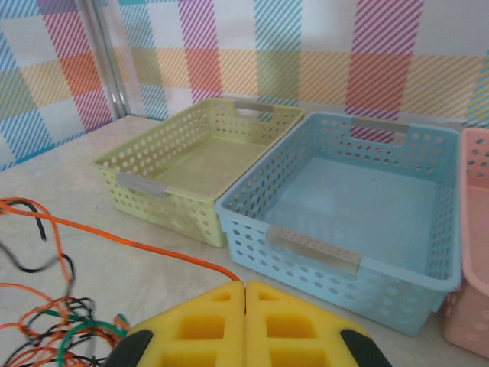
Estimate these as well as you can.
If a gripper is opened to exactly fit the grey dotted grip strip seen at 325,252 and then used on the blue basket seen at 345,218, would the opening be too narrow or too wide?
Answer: too narrow
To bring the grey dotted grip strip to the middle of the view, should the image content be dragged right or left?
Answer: left
